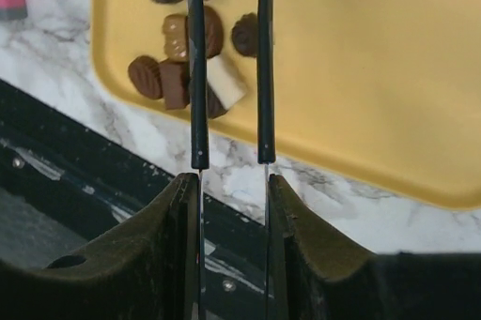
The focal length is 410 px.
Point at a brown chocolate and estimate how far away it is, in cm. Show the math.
Location: (244, 29)
Endpoints: (244, 15), (244, 55)
Size in pixels = 55 - 15 = 40 px
Physical size: about 2.6 cm
Distance from the camera = focal length * physical size / size in pixels = 410 * 2.6 / 40 = 26.6 cm
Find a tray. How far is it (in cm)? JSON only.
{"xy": [446, 0], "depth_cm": 23.3}
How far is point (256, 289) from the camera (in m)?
0.37
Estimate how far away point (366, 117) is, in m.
0.27
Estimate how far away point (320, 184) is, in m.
0.31
